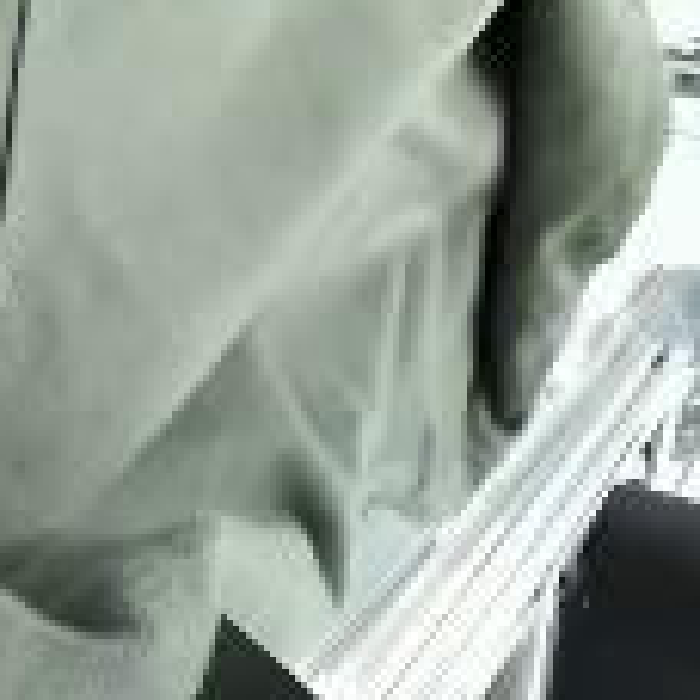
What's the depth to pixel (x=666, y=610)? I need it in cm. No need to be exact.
57 cm.

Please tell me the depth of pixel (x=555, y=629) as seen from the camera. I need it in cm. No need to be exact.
58 cm.

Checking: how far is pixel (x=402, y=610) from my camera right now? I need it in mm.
445 mm.

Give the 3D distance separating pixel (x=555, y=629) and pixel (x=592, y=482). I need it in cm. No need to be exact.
6 cm.

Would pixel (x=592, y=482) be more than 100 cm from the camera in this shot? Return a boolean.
False

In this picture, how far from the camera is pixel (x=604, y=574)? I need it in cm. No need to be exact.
59 cm.

